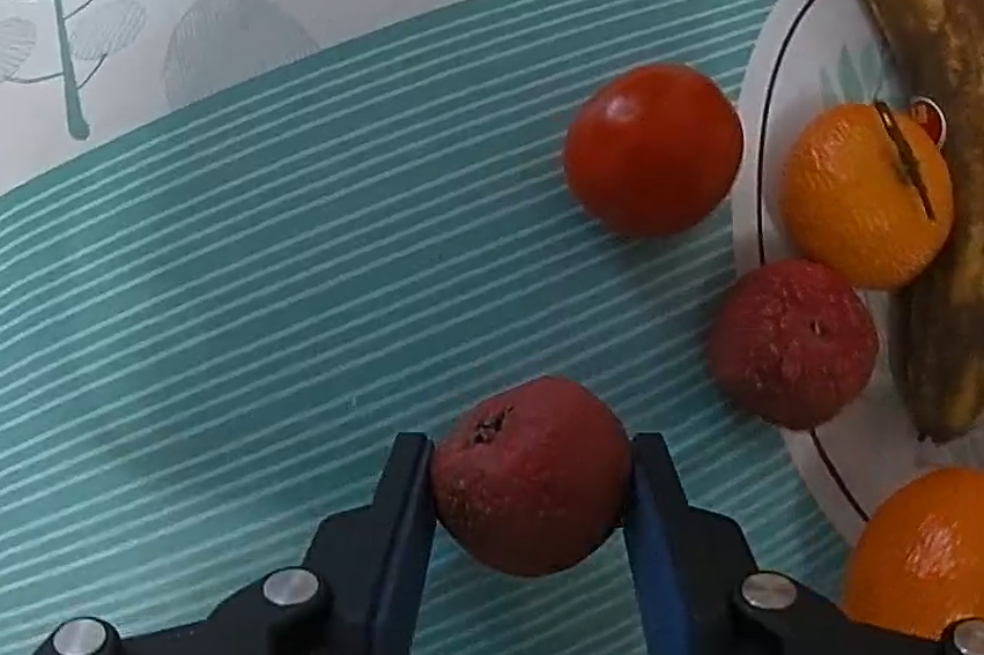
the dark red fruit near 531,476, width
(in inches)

I'd put it at 1.2 in.

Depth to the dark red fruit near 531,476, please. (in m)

I'd estimate 0.102 m.

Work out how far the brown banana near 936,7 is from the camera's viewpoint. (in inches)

It's roughly 5.6 in from the lens.

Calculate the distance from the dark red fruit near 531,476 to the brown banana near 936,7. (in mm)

approx 145 mm

